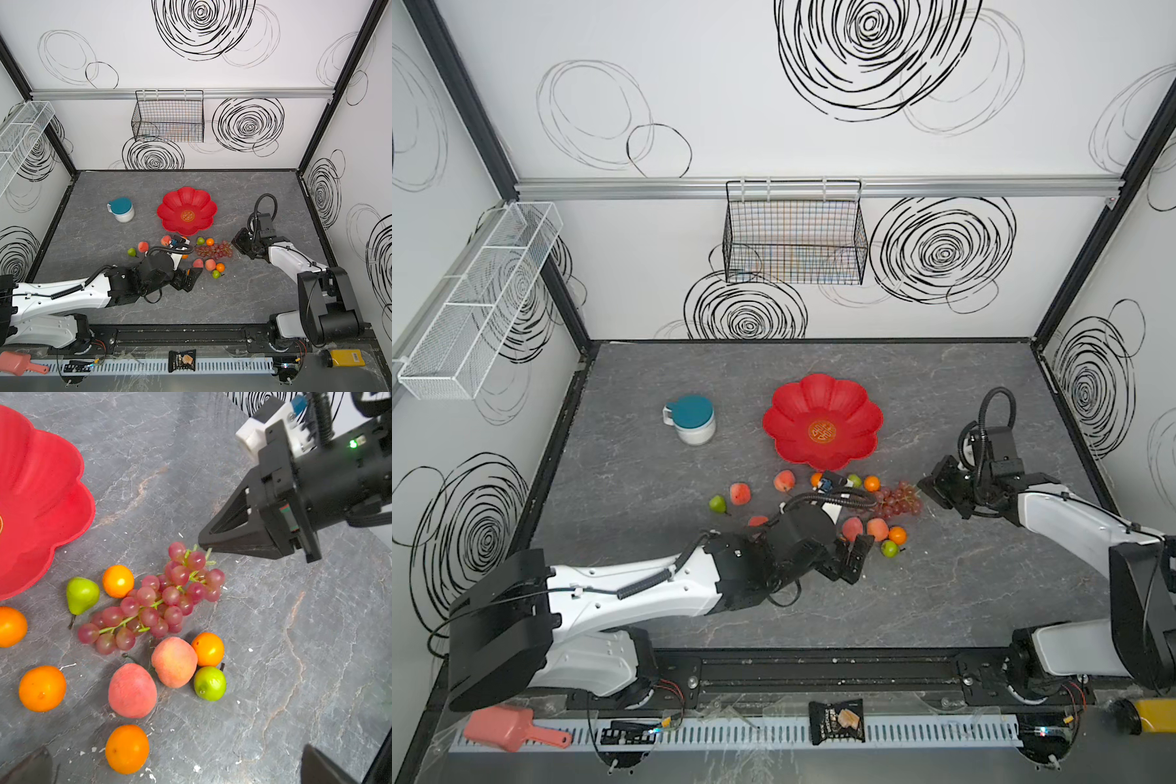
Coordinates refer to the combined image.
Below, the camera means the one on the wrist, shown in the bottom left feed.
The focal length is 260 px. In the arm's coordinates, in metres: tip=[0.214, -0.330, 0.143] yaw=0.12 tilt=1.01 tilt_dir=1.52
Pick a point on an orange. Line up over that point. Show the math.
Orange: pixel (126, 749)
Where the gripper would land: (136, 765)
Gap right in the image ≈ -0.009 m
Gap up in the image ≈ 0.010 m
Image right, in the arm's axes = (cos(yaw), sin(yaw)) = (cos(0.12), sin(0.12)) = (0.993, 0.120)
Image up, in the arm's axes = (-sin(yaw), cos(yaw)) = (-0.120, 0.993)
Move = gap right × image right + gap up × image up = -0.009 × (0.993, 0.120) + 0.010 × (-0.120, 0.993) = (-0.010, 0.009) m
Goal = tip + move = (0.214, -0.330) + (-0.010, 0.009) = (0.204, -0.321) m
Length of the move = √((-0.010)² + 0.009²) = 0.013 m
Lined up before the move (within 0.02 m)? 0.013 < 0.02, so yes
